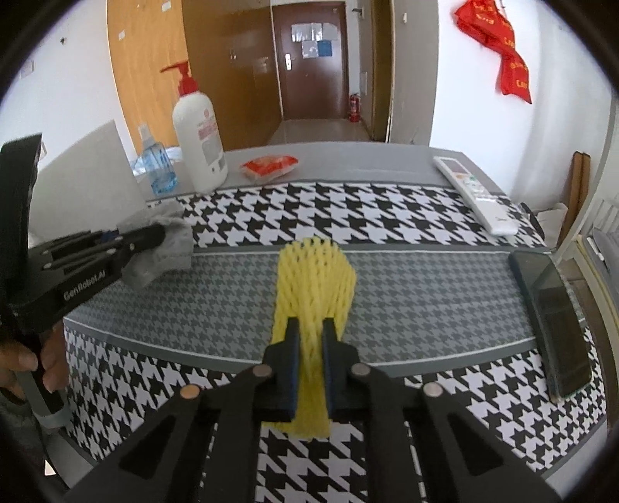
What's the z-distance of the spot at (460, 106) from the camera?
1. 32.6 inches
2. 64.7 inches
1. 32.6 inches
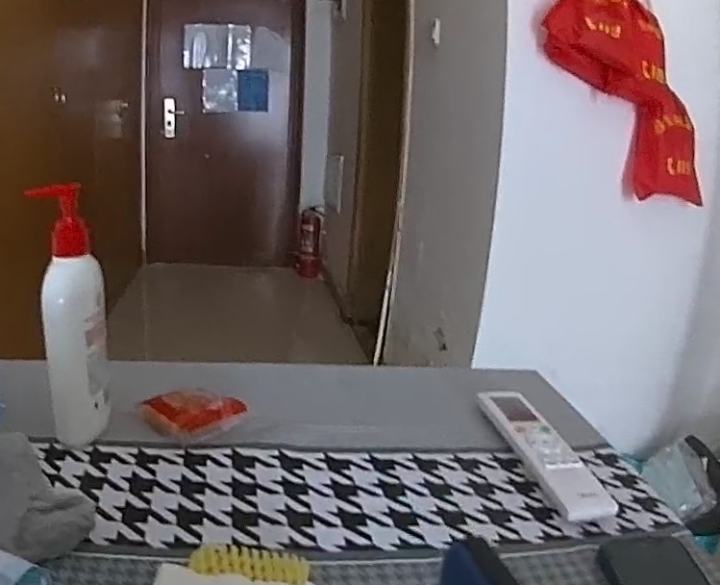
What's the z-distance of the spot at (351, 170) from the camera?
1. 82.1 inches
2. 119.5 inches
2. 119.5 inches
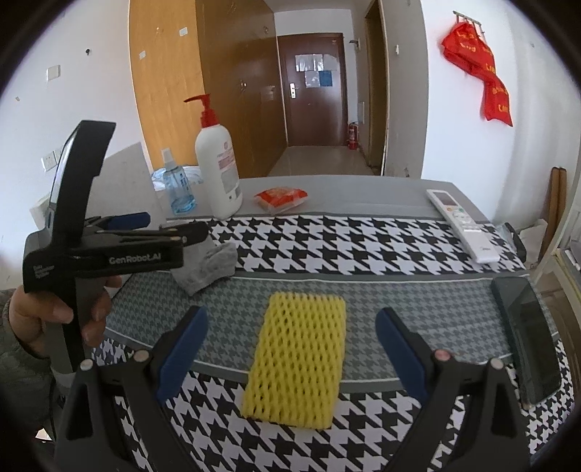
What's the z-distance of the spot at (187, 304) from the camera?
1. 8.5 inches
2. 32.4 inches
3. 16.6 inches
1. 8.5 inches
